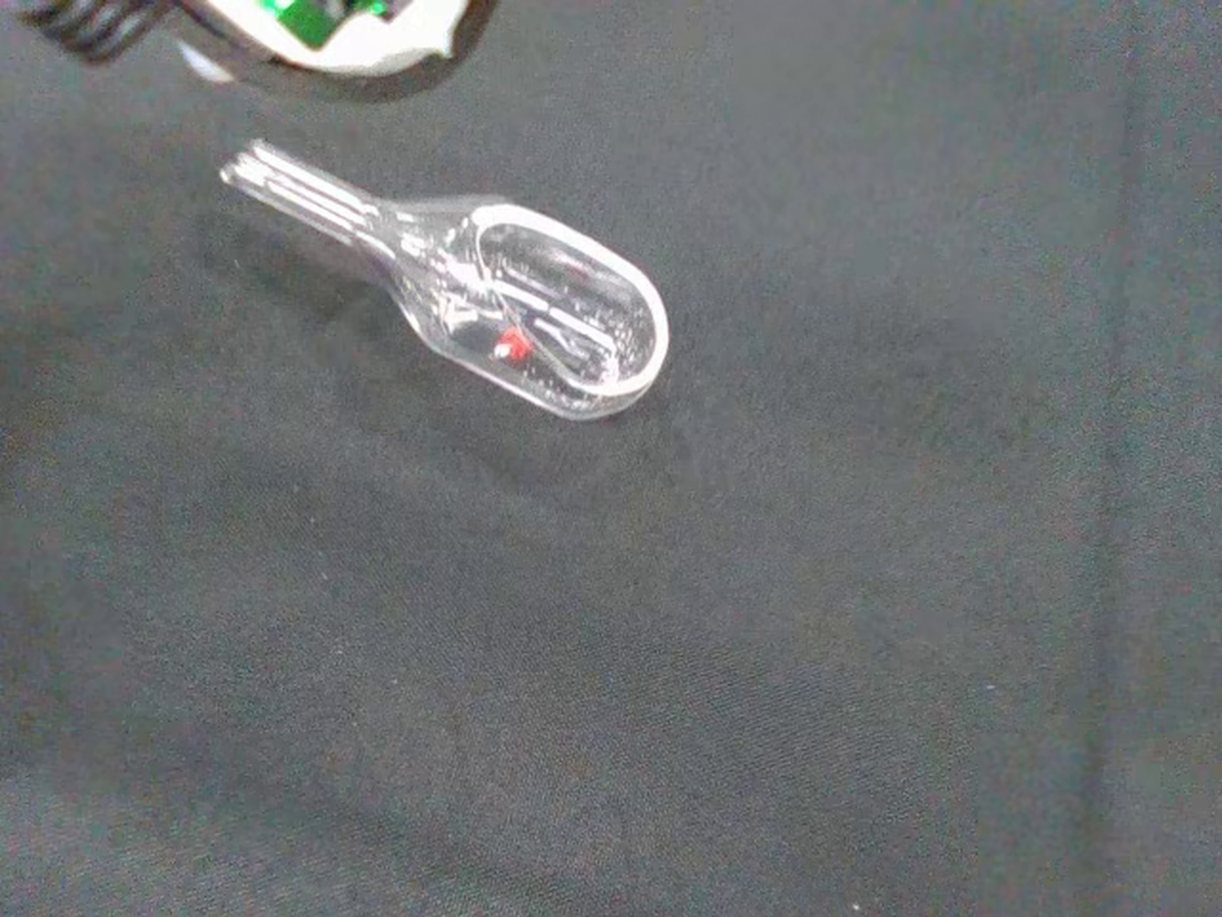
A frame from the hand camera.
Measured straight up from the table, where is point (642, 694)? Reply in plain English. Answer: Its height is 0.0cm.
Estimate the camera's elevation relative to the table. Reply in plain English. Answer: The camera is at 21.6cm.
